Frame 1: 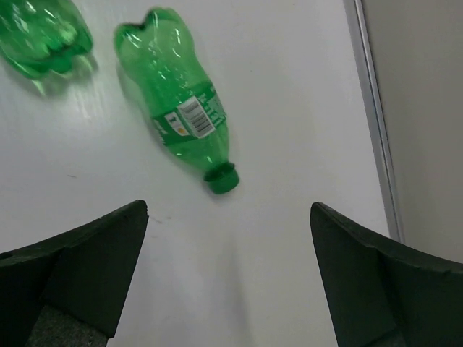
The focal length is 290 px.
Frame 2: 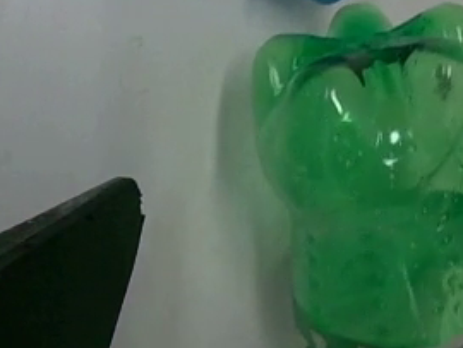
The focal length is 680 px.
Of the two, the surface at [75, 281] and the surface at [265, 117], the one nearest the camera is the surface at [75, 281].
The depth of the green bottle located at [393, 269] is fifteen centimetres.
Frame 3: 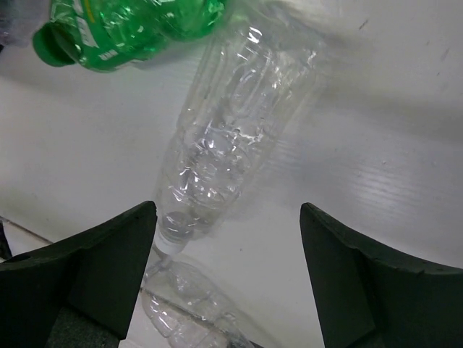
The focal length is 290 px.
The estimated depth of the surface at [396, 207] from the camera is twenty centimetres.
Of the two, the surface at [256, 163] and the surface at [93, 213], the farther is the surface at [93, 213].
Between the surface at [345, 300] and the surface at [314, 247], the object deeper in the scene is the surface at [314, 247].
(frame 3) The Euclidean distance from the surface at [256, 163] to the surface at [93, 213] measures twenty-four centimetres.
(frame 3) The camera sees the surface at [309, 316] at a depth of twenty-eight centimetres.
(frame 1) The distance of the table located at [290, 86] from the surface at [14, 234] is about thirty centimetres.
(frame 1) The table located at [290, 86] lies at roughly thirty-three centimetres from the camera.
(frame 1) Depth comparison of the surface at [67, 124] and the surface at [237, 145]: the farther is the surface at [237, 145].
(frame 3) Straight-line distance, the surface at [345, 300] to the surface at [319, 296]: three centimetres.
